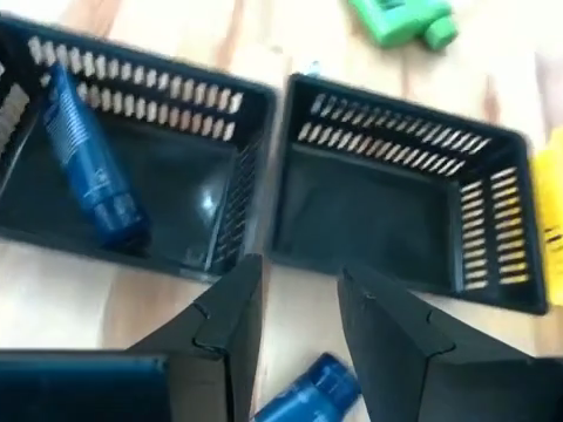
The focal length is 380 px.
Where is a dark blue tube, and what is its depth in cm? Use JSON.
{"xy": [90, 165], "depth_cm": 20.1}
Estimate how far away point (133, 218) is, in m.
0.204
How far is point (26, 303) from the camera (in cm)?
20.3
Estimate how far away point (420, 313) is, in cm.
7.1
